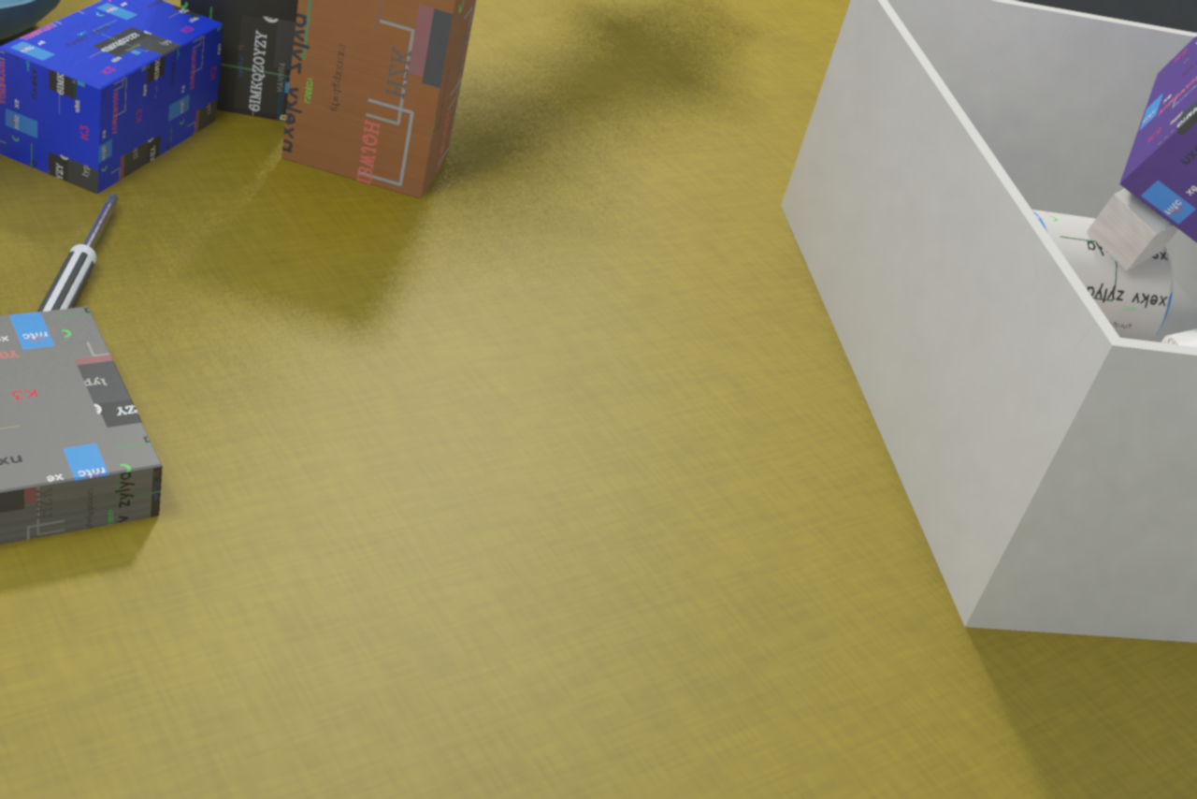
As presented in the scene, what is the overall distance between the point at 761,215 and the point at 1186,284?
314 millimetres

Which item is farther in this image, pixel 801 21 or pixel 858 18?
pixel 801 21

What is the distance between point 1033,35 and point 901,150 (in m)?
0.19

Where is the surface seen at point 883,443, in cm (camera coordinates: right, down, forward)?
(15.9, 2.5, 82.8)

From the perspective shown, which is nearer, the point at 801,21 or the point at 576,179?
the point at 576,179

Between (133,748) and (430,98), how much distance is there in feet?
1.51

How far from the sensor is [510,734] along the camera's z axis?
604 mm

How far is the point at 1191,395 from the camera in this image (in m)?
0.65

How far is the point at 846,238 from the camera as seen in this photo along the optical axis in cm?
91.2

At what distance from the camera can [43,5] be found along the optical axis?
3.064 ft

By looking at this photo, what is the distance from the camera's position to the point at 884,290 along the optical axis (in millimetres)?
850

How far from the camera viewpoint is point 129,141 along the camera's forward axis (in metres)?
0.86

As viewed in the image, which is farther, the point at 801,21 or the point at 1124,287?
the point at 801,21

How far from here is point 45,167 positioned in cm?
85.4

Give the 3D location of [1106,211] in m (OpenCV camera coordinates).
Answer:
(0.303, -0.112, 0.885)

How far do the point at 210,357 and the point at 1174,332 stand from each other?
2.099ft

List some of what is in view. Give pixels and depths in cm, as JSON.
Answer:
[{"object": "block", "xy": [1131, 230], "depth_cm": 87.6}]

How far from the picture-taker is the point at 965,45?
96.6 centimetres
